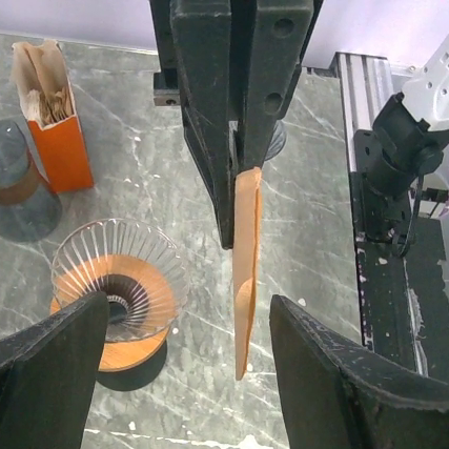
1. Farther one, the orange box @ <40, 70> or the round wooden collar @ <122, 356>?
The orange box is the farther one.
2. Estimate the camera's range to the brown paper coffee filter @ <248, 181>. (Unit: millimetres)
Looks like 197 millimetres.
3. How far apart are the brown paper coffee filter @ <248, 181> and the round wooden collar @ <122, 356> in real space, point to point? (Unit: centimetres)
Best guess: 18.9 centimetres.
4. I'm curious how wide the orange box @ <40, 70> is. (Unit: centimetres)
Probably around 5.8 centimetres.
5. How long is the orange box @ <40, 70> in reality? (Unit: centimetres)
Estimated 17.8 centimetres.
